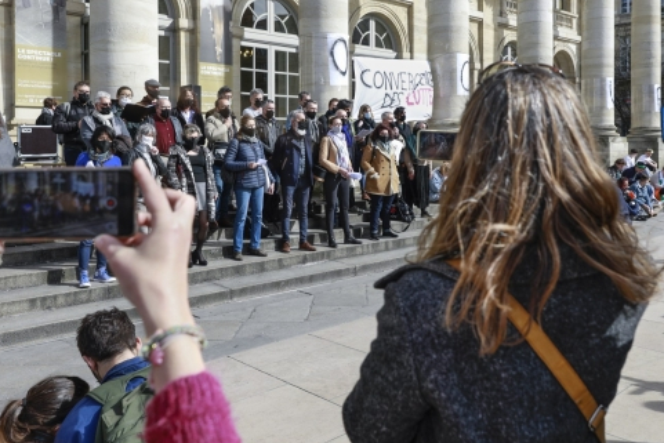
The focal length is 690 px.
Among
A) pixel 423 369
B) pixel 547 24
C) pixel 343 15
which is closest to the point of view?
pixel 423 369

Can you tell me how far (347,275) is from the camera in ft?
30.9

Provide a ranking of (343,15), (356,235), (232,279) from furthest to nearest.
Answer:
(343,15), (356,235), (232,279)

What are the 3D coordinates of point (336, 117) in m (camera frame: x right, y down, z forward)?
(0.06, -1.57, 10.55)

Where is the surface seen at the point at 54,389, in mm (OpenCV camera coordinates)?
(-1043, 633, 2608)

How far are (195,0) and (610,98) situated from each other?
1466cm

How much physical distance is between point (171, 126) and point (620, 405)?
21.5 ft

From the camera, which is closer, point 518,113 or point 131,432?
point 518,113

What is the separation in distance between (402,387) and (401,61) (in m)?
15.0

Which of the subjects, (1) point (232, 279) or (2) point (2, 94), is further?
(2) point (2, 94)

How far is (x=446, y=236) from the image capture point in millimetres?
1426

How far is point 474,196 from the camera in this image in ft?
4.55

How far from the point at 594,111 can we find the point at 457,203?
77.7 feet

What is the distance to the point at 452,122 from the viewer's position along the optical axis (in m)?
16.1

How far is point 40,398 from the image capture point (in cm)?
258

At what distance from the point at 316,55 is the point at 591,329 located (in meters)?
13.0

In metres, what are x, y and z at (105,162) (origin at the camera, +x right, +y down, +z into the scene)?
(-2.53, -0.66, 7.79)

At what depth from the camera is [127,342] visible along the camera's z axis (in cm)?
290

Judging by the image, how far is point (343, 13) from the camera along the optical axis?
1414 cm

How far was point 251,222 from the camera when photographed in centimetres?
933

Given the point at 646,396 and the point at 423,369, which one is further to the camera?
the point at 646,396

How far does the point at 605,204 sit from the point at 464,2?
1627cm

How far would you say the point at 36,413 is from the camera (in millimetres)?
2548
